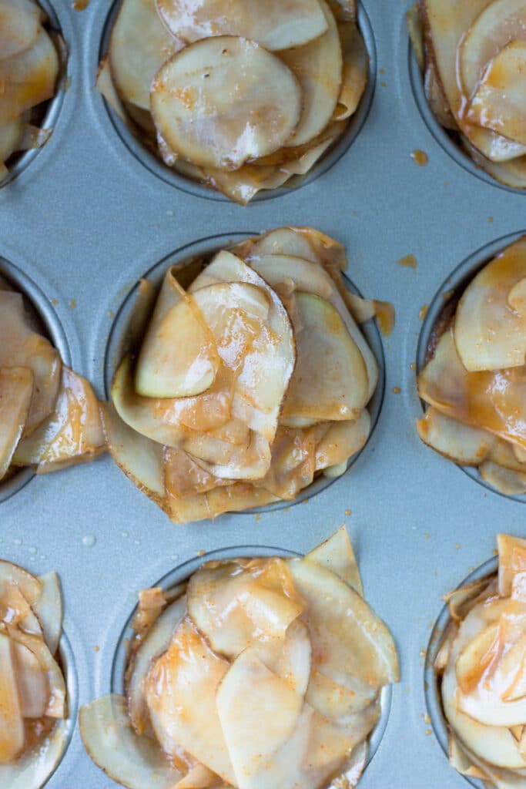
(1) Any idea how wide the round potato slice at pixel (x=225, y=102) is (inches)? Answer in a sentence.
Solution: I'd say 1.4 inches.
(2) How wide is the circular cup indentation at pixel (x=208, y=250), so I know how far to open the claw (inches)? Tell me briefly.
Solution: The circular cup indentation at pixel (x=208, y=250): about 2.8 inches.
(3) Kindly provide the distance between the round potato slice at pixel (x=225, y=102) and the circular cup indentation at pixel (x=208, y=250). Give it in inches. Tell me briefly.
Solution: Looks like 1.5 inches.
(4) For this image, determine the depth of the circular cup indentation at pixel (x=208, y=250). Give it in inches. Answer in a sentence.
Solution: The depth is 11.9 inches.
